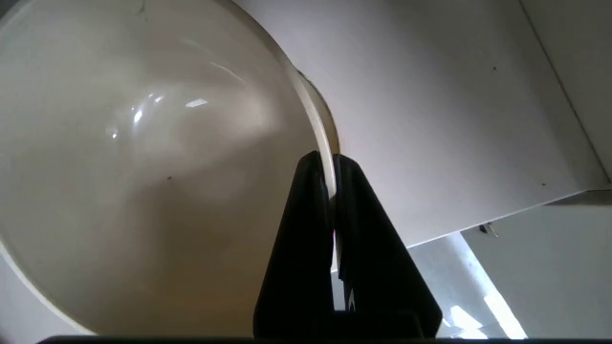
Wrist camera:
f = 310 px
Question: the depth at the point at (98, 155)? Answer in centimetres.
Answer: 16.7 cm.

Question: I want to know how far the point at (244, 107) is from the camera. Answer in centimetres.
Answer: 17.0 cm.

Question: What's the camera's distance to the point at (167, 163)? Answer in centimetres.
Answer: 18.0 cm.

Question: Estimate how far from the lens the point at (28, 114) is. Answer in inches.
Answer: 5.7 in.

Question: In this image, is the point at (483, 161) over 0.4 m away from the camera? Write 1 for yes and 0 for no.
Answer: 0

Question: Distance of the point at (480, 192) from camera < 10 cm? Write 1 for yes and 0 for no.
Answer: 0

